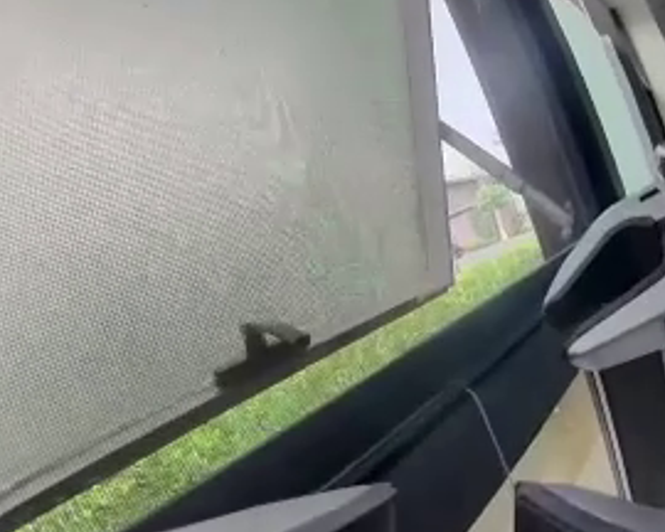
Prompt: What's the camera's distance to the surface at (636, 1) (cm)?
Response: 195.2 centimetres

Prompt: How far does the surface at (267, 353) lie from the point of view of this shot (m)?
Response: 0.481 metres

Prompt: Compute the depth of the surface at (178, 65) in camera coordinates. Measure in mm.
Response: 422 millimetres

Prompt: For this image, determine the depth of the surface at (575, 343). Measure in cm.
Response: 17.2 centimetres

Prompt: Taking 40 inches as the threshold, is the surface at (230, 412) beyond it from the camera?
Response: No

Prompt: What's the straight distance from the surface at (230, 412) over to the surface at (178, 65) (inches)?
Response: 15.8 inches

